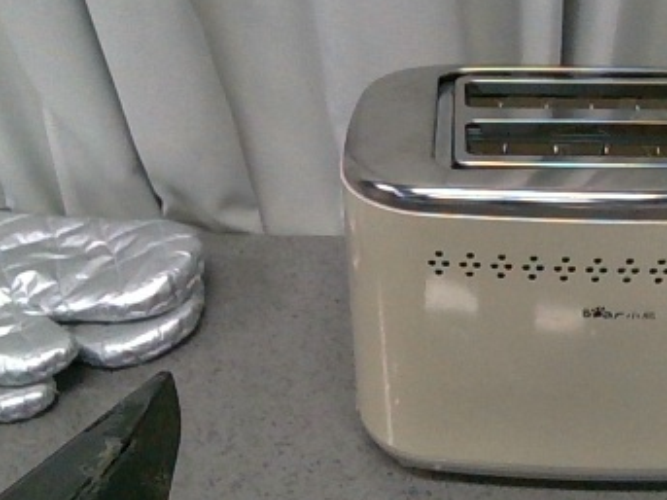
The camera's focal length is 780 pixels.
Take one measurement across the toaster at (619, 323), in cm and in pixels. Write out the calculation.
Actual size ≈ 21.9 cm
Edge pixels: (615, 479), (626, 70)
Size in the image = √((626 - 615)² + (479 - 70)²) = 409 px
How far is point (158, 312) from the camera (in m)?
0.495
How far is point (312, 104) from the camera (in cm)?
59.4
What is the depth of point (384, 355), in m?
0.370
